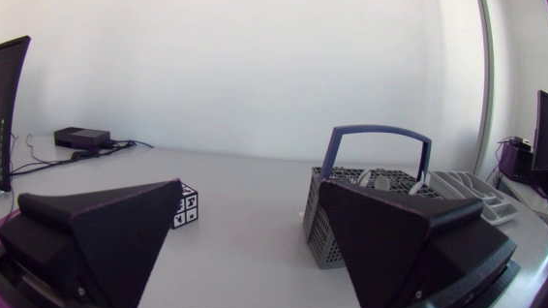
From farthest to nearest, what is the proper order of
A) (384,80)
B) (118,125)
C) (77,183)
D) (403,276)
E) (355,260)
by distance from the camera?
(384,80), (118,125), (77,183), (355,260), (403,276)

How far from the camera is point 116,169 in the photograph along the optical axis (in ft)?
1.68

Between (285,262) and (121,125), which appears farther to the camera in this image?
(121,125)

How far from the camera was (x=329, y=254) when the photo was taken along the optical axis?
293 mm

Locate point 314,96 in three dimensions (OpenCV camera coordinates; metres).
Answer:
(0.151, -0.208, 0.779)

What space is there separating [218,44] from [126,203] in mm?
757

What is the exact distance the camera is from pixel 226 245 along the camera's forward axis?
0.34 metres

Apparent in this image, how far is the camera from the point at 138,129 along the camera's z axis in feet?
2.40

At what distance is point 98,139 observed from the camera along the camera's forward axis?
59.1 centimetres

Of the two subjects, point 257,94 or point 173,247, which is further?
point 257,94

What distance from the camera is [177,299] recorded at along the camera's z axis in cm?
21.0

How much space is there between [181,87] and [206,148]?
244 mm

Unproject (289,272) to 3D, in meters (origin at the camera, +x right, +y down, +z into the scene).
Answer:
(0.026, 0.177, 0.294)

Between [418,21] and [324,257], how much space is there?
107.6 cm

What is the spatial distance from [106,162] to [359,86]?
3.081 feet

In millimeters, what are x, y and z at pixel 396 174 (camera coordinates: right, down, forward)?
(253, 48, 404)

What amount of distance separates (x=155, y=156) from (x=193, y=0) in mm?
587

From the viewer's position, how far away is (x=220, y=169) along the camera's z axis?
65.4 centimetres

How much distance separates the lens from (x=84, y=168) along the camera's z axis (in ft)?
1.52

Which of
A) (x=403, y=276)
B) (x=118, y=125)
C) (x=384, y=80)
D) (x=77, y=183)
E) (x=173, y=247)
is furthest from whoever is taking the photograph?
(x=384, y=80)

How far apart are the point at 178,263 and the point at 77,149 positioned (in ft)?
2.15

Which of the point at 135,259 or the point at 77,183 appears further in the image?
the point at 77,183

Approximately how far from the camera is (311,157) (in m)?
0.84
